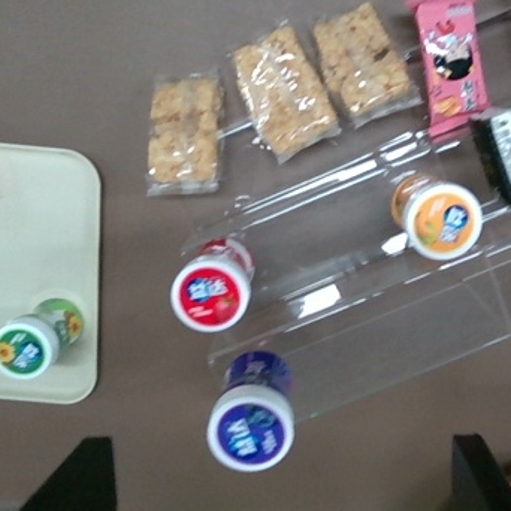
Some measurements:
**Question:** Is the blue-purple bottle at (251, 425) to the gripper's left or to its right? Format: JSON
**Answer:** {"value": "left"}

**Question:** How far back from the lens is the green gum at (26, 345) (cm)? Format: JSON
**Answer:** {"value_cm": 51.1}

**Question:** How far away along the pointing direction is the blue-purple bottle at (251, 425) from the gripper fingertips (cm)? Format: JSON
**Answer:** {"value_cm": 20.5}

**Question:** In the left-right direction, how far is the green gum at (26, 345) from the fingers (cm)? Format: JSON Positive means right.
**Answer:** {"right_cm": -25.9}

